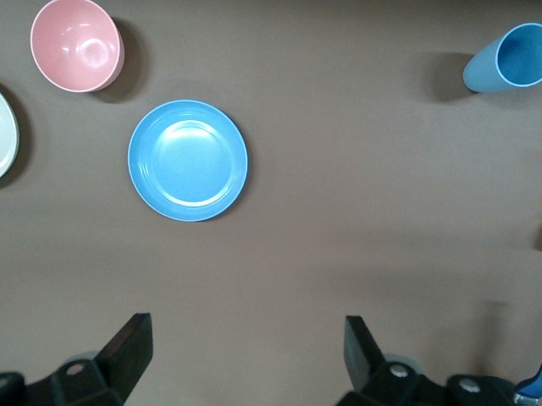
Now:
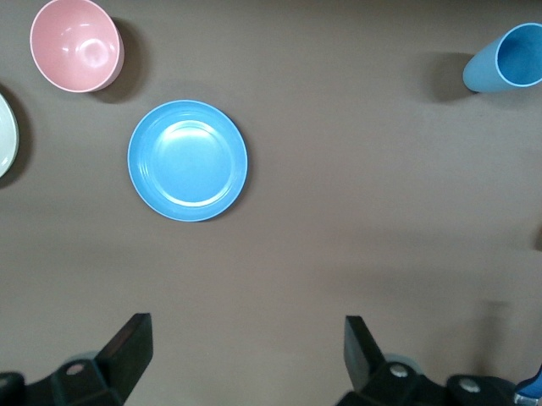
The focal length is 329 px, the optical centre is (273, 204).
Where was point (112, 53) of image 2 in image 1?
[112, 53]
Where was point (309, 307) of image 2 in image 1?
[309, 307]
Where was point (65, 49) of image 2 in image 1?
[66, 49]
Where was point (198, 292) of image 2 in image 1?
[198, 292]
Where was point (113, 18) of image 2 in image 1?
[114, 18]
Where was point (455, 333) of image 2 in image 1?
[455, 333]
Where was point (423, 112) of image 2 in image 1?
[424, 112]
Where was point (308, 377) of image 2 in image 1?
[308, 377]
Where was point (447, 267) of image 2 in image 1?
[447, 267]
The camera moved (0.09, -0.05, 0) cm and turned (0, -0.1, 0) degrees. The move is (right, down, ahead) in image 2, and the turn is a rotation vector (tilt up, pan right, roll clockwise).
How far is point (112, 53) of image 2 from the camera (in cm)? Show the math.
Match in image 1: (112, 53)
Lens distortion: small
Without the rotation = (112, 53) rotated by (0, 0.1, 0) degrees = (113, 53)
Shift in x = 113 - 112 = 1 px, too small to triangulate
Depth by eye ~ 52.0 cm
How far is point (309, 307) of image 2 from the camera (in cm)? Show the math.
Match in image 1: (309, 307)
Lens distortion: small
Without the rotation = (309, 307) rotated by (0, 0.1, 0) degrees = (310, 307)
Shift in x = 310 - 309 = 1 px, too small to triangulate
Depth by eye ~ 58.5 cm
